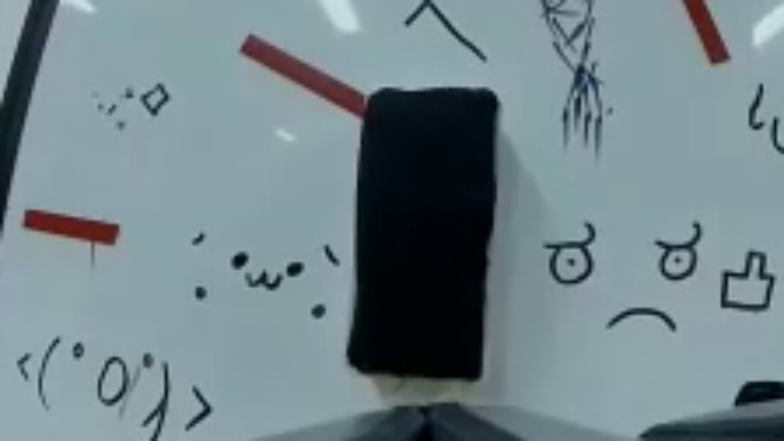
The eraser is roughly 53 millimetres across.
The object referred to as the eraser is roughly 111 millimetres long.
